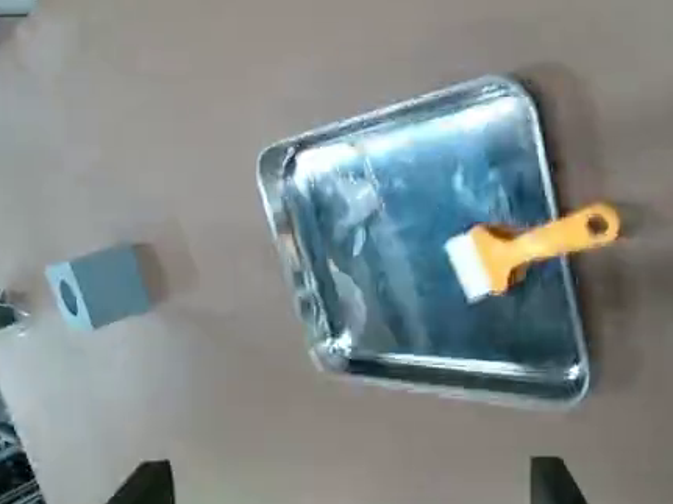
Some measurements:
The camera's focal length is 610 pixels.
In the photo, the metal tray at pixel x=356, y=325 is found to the left of the gripper.
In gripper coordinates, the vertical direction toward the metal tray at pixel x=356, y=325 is down.
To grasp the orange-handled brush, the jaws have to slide right.
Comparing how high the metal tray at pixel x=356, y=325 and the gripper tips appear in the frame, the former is higher.
